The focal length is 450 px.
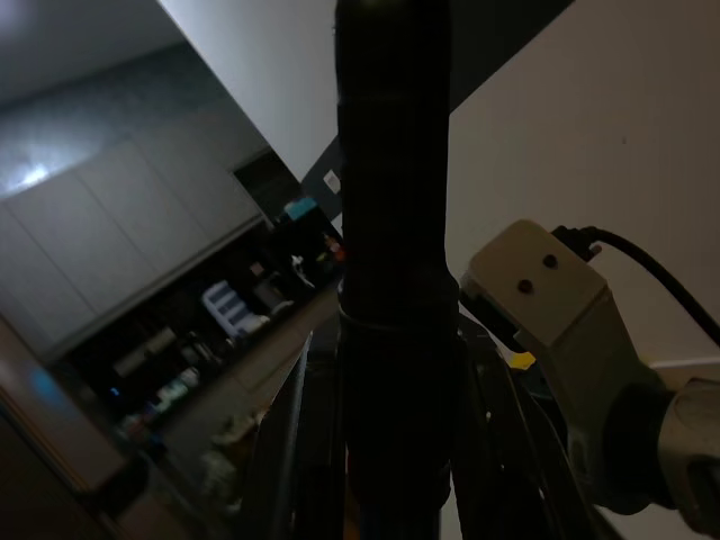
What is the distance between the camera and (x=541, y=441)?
0.222 ft

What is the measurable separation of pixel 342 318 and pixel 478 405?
28 mm

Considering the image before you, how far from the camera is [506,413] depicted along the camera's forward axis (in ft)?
0.23

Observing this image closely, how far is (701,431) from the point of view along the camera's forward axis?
189mm

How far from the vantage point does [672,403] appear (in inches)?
7.89

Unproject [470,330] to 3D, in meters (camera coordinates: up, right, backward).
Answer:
(-0.011, 0.020, -0.082)

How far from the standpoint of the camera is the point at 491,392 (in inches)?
2.88

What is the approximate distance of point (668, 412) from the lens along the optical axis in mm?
199

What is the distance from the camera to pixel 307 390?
0.251 feet

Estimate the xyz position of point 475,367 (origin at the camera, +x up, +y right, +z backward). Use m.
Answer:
(-0.017, 0.019, -0.076)

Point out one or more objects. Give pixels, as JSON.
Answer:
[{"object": "dark pole", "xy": [393, 224]}]

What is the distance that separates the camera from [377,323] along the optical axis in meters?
0.08
